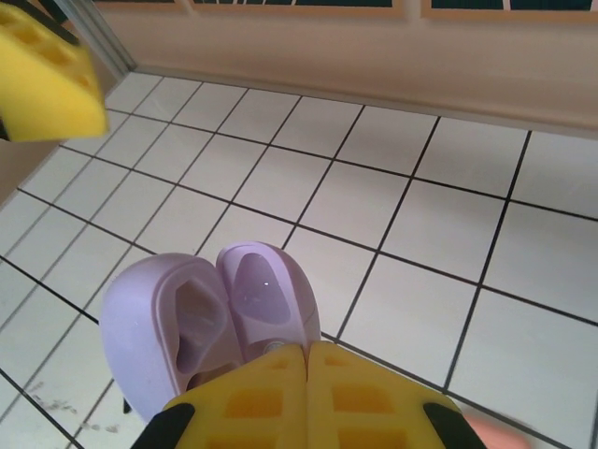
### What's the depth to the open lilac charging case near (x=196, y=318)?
3.3in.

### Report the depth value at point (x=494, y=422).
About 11.1in from the camera.

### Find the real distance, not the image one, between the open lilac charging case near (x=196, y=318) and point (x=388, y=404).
I get 1.8in.

